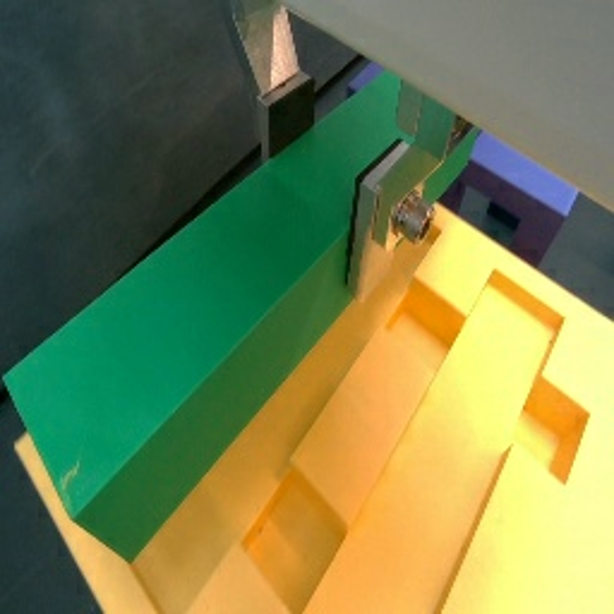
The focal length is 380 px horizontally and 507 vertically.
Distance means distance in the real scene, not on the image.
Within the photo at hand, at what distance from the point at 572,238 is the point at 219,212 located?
11.59 inches

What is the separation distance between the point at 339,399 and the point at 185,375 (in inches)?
3.91

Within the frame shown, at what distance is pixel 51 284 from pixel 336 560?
22.4 centimetres

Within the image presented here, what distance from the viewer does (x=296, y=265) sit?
4.34 inches

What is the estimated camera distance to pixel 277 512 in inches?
7.07

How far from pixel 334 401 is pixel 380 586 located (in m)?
0.060

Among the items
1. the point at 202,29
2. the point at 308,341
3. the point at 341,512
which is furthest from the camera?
the point at 202,29

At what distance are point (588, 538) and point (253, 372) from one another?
0.146 metres

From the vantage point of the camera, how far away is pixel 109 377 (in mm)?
92

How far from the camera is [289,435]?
18.2 centimetres

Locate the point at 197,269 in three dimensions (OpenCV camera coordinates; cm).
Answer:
(-2.9, -0.9, 10.8)

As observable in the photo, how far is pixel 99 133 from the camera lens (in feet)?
0.866

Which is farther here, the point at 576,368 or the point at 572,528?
the point at 576,368

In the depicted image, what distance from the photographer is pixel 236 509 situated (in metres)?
0.168

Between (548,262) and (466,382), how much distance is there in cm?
14.7

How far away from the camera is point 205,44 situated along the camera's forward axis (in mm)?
306

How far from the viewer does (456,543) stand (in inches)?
6.27

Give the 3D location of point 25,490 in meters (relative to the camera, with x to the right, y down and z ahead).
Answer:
(-0.158, 0.078, 0.214)

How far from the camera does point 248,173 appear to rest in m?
0.328

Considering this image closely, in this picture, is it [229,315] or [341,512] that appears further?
[341,512]

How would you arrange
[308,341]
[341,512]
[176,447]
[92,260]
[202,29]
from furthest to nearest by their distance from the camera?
[202,29] → [92,260] → [341,512] → [308,341] → [176,447]

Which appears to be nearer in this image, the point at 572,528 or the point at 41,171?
the point at 572,528

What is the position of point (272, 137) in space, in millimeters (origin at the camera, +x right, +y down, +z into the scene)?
(-10, -45, 130)
